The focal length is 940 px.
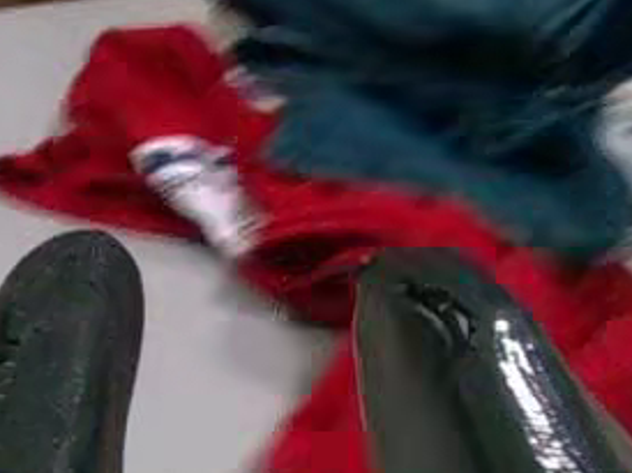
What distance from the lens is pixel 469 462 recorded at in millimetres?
71

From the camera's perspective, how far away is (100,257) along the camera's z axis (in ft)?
0.281

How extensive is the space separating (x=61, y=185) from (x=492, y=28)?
7.87 inches

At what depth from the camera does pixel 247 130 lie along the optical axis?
0.428 metres

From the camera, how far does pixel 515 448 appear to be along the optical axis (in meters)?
0.068

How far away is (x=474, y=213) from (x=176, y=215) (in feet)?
0.426

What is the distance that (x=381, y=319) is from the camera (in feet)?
0.303

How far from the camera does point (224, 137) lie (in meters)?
0.427

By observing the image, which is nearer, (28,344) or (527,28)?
(28,344)

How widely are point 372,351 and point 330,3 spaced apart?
13.73 inches

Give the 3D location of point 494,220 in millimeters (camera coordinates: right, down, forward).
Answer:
(62, -6, 349)

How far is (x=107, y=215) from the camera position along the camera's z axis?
16.02 inches

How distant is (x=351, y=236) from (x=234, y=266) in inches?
2.60

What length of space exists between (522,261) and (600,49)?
0.335 ft

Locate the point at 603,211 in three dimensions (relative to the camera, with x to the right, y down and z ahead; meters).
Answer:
(0.102, -0.009, 0.359)

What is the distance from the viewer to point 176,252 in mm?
391

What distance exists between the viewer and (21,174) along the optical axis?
431mm

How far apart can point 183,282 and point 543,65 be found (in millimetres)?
161

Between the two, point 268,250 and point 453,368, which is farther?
point 268,250

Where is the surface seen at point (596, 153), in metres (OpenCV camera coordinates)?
(0.104, -0.031, 0.373)
